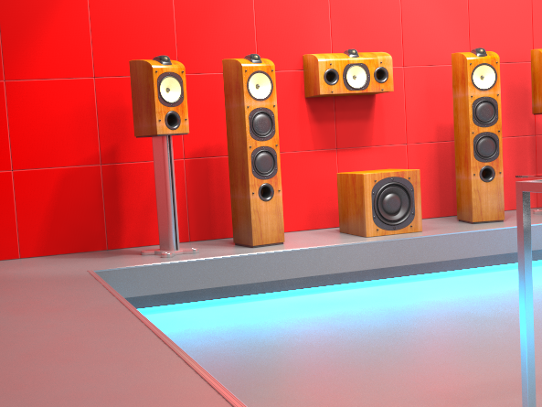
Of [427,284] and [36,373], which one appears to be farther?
[427,284]

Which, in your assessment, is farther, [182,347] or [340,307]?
[340,307]

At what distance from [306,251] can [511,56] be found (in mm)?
2317

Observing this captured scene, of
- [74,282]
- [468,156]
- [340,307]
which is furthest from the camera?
[468,156]

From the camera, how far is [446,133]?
5.46m

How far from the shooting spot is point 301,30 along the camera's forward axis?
16.6ft

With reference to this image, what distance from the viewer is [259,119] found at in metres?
4.39

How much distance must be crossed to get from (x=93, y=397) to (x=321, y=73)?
3329 mm

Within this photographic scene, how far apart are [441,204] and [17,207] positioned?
8.99 ft

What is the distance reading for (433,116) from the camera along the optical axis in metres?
5.42

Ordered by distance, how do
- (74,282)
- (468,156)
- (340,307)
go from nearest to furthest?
(74,282) → (340,307) → (468,156)

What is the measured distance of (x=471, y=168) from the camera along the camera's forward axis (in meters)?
4.94

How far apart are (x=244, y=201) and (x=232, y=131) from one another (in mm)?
399

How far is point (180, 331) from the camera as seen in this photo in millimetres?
3600

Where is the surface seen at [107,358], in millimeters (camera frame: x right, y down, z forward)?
(-452, 427, 2209)

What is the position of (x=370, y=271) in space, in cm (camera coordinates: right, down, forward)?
(56, 39, 464)

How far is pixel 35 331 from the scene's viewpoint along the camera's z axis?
2595 mm

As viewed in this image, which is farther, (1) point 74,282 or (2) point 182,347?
(1) point 74,282

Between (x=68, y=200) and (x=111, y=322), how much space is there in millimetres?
2069

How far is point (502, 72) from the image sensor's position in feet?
18.3

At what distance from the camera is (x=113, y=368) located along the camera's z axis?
2103 millimetres

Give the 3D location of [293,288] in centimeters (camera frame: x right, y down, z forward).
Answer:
(12, 47, 448)

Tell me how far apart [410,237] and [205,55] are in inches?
63.7
